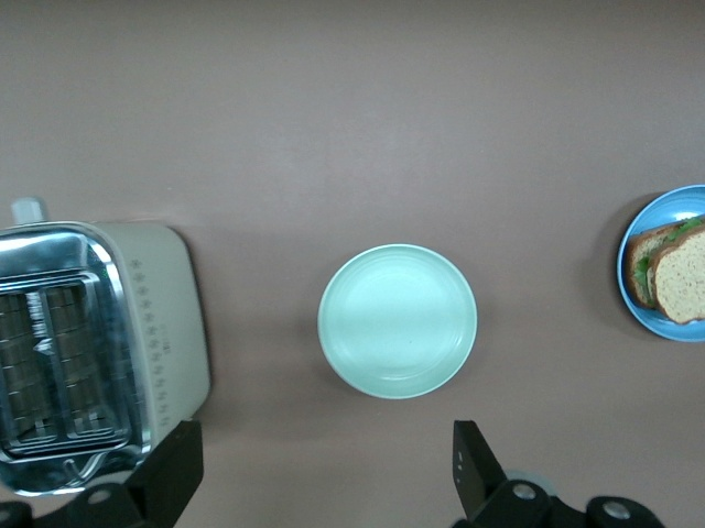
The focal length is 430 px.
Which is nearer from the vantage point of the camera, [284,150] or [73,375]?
[73,375]

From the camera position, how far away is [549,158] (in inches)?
21.13

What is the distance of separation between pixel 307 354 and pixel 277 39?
401 millimetres

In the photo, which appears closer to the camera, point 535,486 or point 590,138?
point 535,486

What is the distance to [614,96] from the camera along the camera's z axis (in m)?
0.528

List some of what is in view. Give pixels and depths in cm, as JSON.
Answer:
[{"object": "sandwich", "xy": [674, 276], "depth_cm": 51.0}]

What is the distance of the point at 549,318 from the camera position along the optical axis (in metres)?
0.559

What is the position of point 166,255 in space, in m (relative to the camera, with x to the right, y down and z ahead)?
(-0.213, -0.015, 0.478)

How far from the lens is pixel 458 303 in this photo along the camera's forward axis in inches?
21.48

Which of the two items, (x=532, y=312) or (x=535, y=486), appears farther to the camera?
(x=532, y=312)

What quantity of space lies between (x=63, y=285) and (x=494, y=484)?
1.293 feet

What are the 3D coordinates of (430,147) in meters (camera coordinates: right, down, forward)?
(0.093, -0.152, 0.536)

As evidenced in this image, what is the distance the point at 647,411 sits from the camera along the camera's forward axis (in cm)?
57.2

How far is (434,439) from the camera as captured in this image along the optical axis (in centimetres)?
57.7

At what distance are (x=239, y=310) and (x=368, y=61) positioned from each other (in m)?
0.356

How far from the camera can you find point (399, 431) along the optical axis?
1.890ft

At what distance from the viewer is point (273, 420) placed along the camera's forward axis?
575mm

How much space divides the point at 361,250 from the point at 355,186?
3.21 inches
